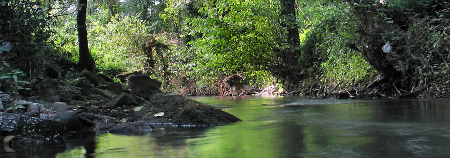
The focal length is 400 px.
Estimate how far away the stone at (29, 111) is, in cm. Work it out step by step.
Edge pixels: (11, 103), (40, 109)
Real span: about 34.4 cm
Span in the image = sqrt((40 - 11)^2 + (109 - 103)^2) = 30 px
Depth = focal length * real span / span in the image = 400 * 34.4 / 30 = 458.7 cm
